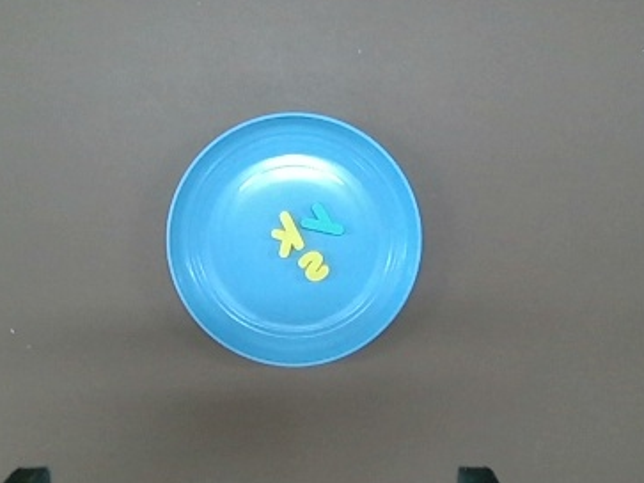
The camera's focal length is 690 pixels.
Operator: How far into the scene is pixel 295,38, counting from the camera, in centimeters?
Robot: ~54.2 centimeters
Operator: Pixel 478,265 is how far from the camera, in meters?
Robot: ~0.568 meters
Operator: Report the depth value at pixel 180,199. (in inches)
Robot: ~20.8 inches
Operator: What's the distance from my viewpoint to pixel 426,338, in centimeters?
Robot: ~57.2 centimeters
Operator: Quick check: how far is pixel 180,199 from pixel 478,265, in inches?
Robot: ~9.7 inches
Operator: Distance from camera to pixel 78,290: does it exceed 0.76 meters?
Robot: No
